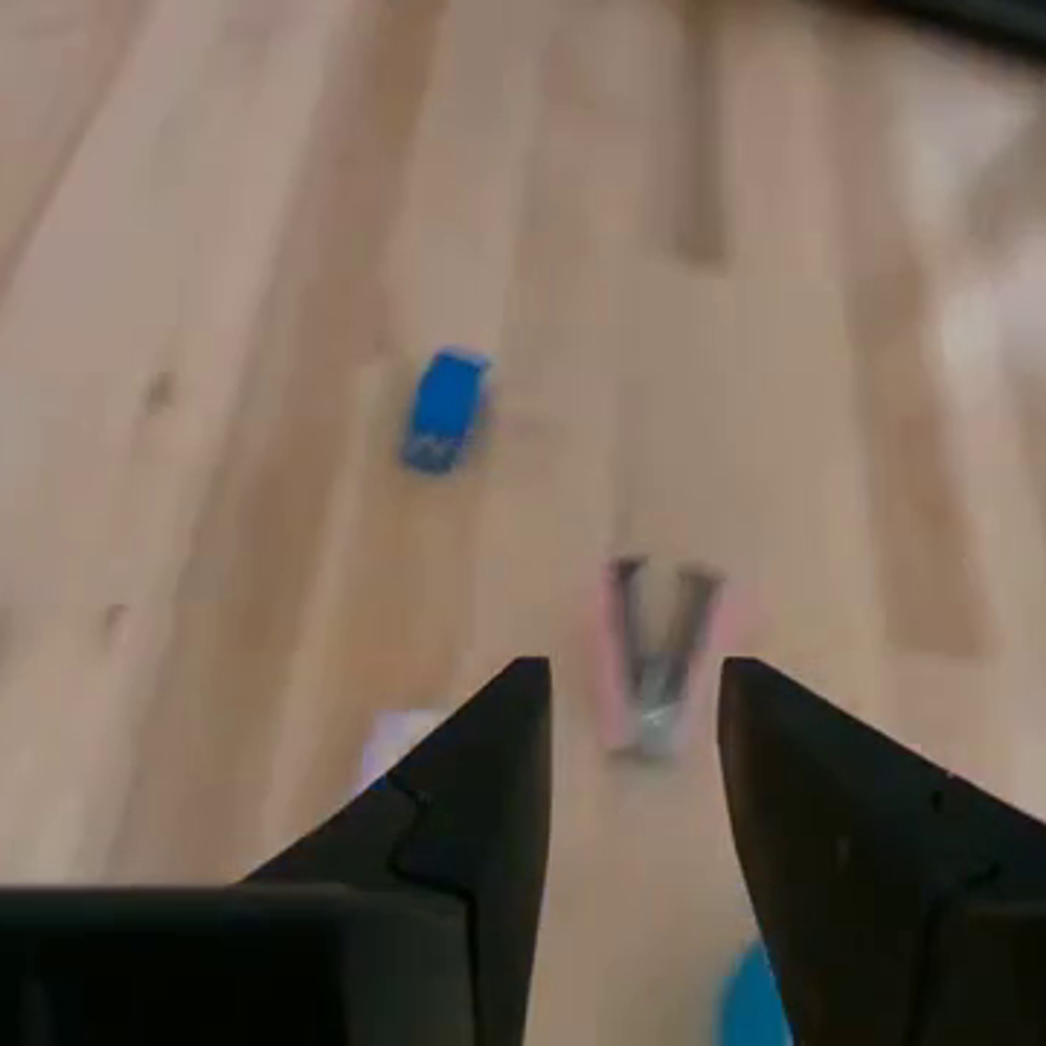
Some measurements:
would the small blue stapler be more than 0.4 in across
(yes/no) Yes.
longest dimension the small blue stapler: Roughly 1.6 in.
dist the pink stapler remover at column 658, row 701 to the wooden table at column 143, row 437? Looks like 6.6 in.
